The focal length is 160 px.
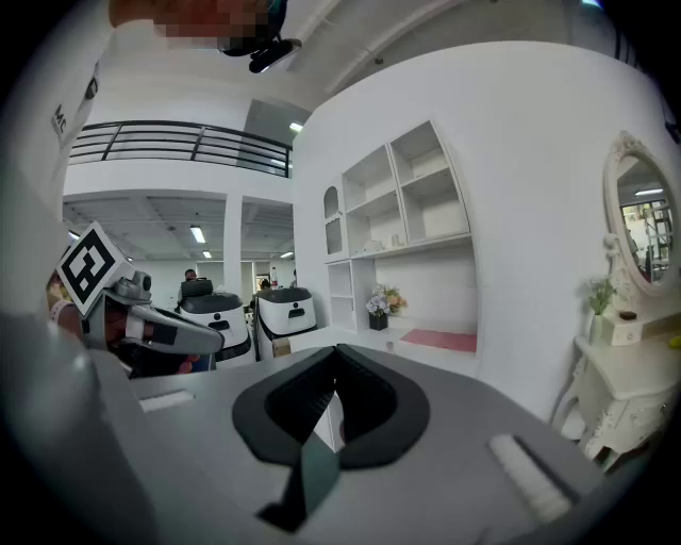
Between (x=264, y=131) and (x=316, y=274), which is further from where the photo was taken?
(x=264, y=131)

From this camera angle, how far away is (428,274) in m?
0.91

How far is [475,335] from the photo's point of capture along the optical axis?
662 millimetres

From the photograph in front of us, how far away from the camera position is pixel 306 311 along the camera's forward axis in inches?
60.66

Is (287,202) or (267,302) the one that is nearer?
(267,302)

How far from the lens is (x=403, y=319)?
3.316 feet

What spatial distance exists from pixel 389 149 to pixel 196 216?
342.5 centimetres

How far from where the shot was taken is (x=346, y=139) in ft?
4.43

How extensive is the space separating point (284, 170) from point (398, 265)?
246.7 cm

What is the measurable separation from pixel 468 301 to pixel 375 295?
549 mm

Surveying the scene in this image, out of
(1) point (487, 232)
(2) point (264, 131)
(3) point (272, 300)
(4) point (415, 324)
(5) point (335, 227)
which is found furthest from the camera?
(2) point (264, 131)

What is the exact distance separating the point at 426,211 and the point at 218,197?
2374mm

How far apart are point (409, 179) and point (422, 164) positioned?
178mm

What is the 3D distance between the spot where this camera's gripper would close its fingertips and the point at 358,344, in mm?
853

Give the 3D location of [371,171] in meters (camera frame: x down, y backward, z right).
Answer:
(-0.706, -1.053, 0.228)

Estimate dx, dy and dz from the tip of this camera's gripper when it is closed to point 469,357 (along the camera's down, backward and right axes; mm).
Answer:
(323, -418, 558)

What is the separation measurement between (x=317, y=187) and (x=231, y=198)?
3.718 ft

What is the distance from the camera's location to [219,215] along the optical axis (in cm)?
255.1

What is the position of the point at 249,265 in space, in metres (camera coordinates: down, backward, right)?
(-0.106, -4.534, -2.781)

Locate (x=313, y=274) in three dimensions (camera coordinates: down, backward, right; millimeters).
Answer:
(60, -1880, -321)

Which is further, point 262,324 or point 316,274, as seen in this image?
point 316,274

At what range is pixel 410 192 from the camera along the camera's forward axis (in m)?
0.80

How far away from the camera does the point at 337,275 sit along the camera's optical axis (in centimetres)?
131.3

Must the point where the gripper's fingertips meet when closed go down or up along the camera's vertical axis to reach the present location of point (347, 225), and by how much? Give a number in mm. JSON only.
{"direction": "up", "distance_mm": 350}

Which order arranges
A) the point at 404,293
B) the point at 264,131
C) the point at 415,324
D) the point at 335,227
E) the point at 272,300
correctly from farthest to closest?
the point at 264,131, the point at 272,300, the point at 335,227, the point at 404,293, the point at 415,324

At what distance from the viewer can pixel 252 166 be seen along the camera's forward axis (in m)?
2.13

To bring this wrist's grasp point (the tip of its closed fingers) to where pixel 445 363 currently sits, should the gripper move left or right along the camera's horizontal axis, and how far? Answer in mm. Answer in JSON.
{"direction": "right", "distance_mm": 438}
